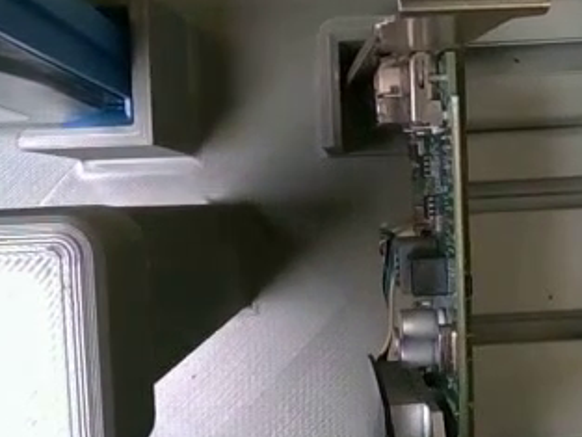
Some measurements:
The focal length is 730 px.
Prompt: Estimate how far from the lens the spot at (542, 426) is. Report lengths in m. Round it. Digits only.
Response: 0.21

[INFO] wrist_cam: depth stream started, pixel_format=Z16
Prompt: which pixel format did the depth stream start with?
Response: The depth stream started with pixel format Z16.

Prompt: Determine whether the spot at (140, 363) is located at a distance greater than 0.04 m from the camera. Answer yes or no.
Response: Yes.

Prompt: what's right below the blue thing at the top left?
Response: A grey holder is around and under the lower end of the blue object.

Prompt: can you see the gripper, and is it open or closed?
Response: no gripper clearly visible

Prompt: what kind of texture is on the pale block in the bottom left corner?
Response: It has fine diagonal lines on top, with ridged outlines following its rounded edge.

